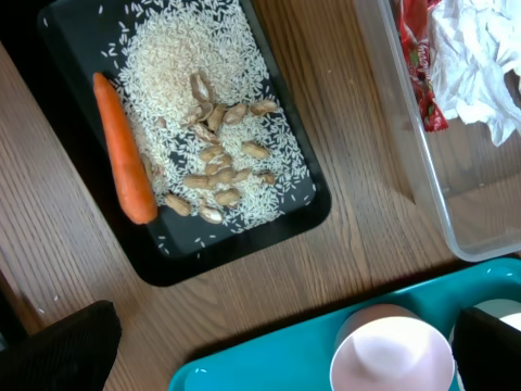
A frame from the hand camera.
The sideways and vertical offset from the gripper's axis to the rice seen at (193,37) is 80 millimetres left and 63 millimetres up.
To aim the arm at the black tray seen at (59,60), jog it 196 millimetres left and 46 millimetres up.
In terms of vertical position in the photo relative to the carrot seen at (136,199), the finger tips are further down.
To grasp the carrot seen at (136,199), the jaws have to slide left.
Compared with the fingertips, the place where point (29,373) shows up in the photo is lower.
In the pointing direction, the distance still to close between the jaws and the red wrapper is 236 millimetres.
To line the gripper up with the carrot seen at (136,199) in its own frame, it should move 134 millimetres left and 66 millimetres down.
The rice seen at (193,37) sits 274 millimetres from the gripper's fingertips.
